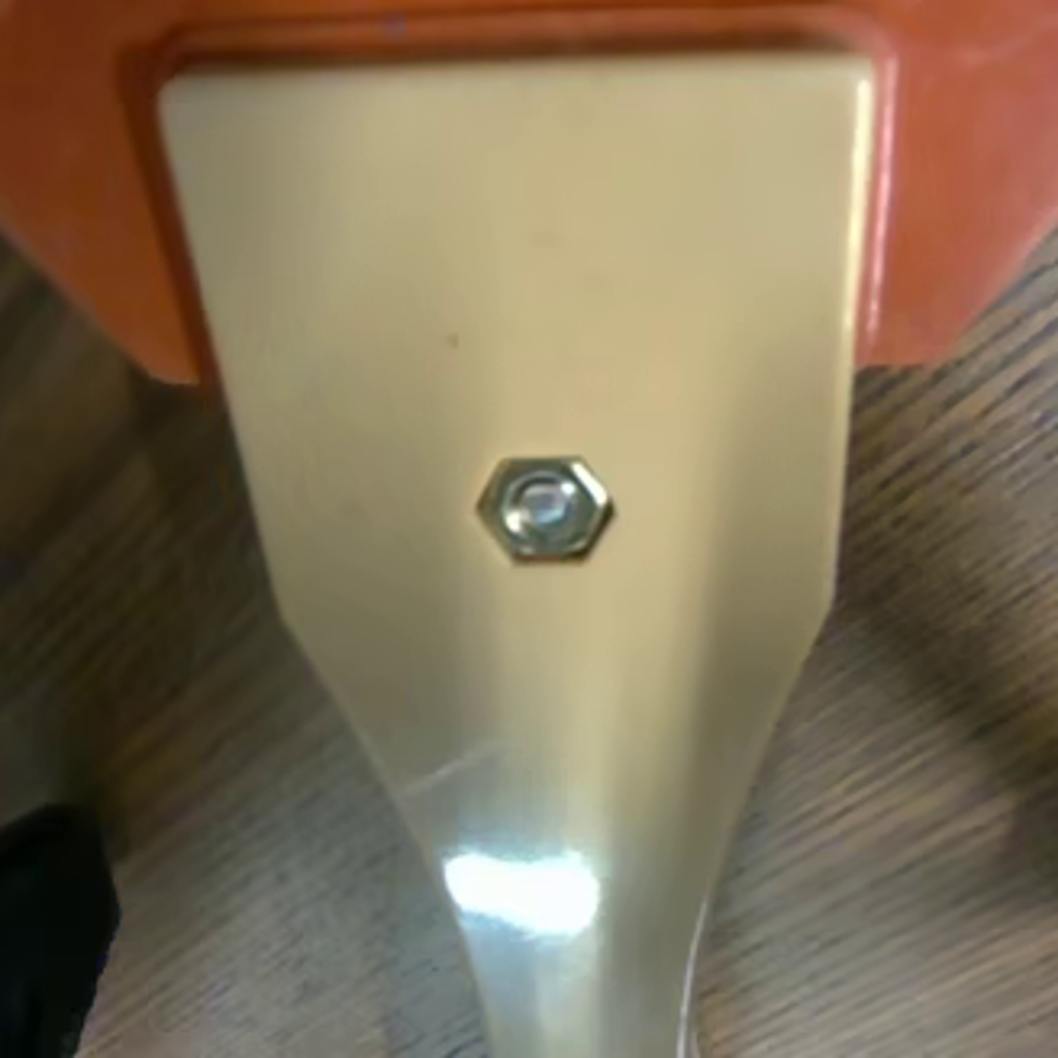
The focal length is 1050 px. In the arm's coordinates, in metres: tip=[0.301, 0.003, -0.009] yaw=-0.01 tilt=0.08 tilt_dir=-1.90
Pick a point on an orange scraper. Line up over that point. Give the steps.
Orange scraper: at (501, 172)
Where the gripper would land: (600, 858)
Error right in the image: about -0.005 m
Error up in the image: about 0.064 m
Image right, in the arm's axes = (cos(yaw), sin(yaw)) = (cos(-0.01), sin(-0.01)) = (1.000, -0.010)
Image up, in the arm's axes = (-sin(yaw), cos(yaw)) = (0.010, 1.000)
Move = error right * image right + error up * image up = -0.005 * (1.000, -0.010) + 0.064 * (0.010, 1.000) = (-0.004, 0.064) m
New position = tip + move = (0.301, 0.003) + (-0.004, 0.064) = (0.297, 0.067) m
Length of the move = sqrt((-0.004)^2 + 0.064^2) = 0.064 m
Already lined up (within 0.02 m)? 0.064 >= 0.02, so no
